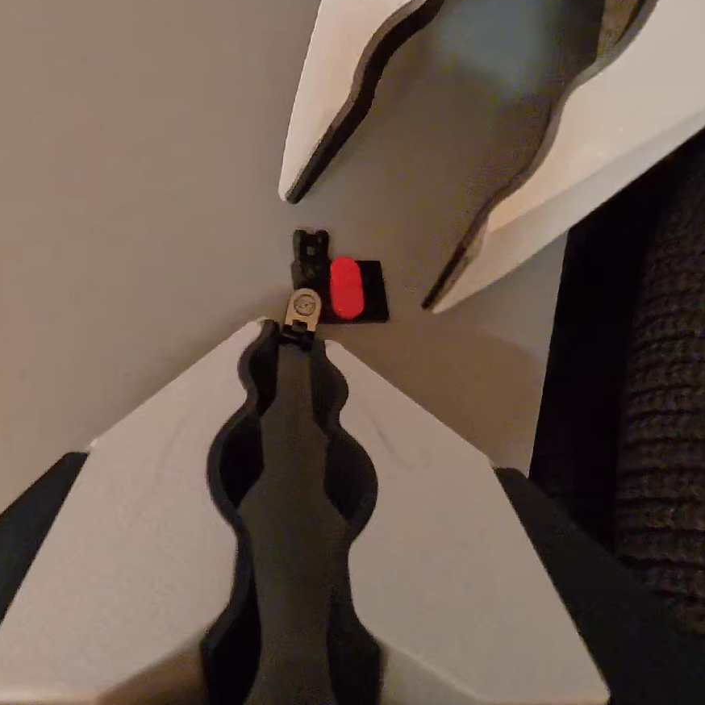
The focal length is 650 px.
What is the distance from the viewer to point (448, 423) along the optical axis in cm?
17.4

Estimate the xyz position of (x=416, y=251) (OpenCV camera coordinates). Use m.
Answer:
(0.016, -0.027, 0.183)

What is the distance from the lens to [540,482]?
0.602 feet

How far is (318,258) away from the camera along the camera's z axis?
16.3 centimetres

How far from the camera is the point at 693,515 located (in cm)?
14.1

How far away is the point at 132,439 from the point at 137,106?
9.8cm

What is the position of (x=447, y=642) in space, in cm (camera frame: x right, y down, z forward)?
(1.0, 3.1, 6.8)

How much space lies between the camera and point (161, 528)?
81mm

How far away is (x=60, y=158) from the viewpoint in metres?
0.148

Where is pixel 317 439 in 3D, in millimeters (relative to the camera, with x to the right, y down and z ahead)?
(-9, 22, 156)

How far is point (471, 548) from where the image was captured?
8.1 cm

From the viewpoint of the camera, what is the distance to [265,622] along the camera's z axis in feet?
0.459

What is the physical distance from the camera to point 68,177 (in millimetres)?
147
